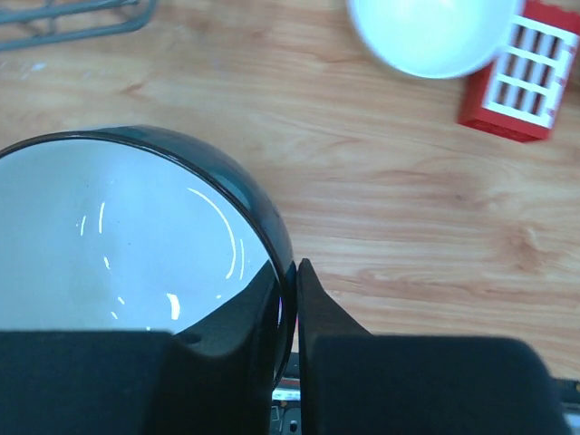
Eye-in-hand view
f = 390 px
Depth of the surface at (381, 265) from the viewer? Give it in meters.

0.333 m

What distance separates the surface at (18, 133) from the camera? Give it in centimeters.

31.9 cm

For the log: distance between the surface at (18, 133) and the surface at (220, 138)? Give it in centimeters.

16.2 cm

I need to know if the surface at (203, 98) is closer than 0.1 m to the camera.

no

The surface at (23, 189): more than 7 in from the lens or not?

no

